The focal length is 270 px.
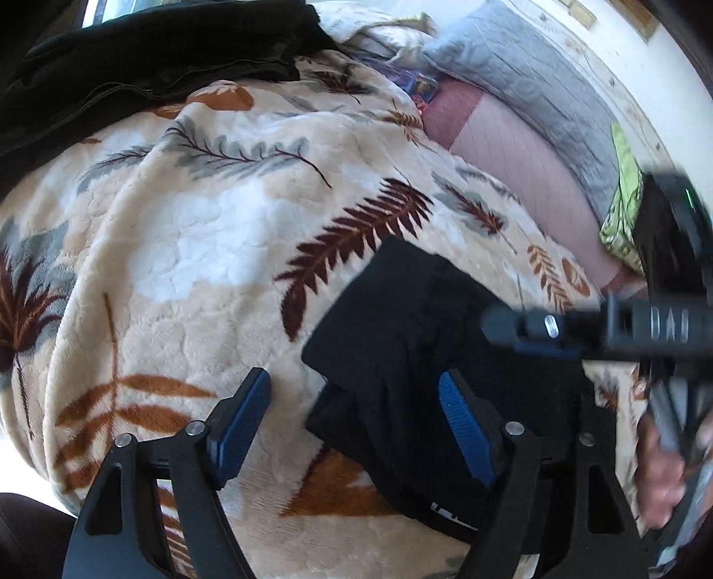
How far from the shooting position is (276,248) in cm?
15.2

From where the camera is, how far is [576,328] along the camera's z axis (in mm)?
95

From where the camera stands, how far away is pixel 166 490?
74 millimetres

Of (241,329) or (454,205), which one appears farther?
(454,205)

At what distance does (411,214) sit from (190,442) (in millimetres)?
251

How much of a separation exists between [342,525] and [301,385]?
7.3 centimetres

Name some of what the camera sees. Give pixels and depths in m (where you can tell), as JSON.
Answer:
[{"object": "pink sheet", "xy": [516, 160], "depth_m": 0.486}, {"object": "grey ribbed pillow", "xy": [526, 75]}, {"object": "plush cream blanket", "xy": [200, 249], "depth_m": 0.131}]

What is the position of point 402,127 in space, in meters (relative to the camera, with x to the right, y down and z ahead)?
(0.079, -0.285, 0.389)

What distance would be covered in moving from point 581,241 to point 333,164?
27.13 inches

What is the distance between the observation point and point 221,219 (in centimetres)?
14.6

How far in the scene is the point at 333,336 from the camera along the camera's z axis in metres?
0.138

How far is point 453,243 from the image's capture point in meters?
0.262

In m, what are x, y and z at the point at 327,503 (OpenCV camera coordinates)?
(-0.012, 0.093, 0.098)

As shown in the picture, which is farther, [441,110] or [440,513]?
[441,110]

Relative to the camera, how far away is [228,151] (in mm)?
188

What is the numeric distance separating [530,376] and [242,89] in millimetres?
406

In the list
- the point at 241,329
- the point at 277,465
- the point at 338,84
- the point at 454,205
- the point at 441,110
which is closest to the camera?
the point at 277,465

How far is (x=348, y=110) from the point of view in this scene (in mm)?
350
